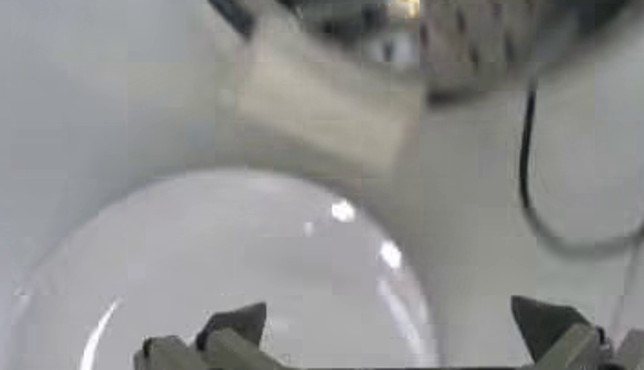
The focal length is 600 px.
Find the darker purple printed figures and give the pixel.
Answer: not in this picture
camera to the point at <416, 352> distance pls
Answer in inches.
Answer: approx. 18.8 inches
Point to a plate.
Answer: <86, 356>
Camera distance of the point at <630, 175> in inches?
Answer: approx. 20.8 inches
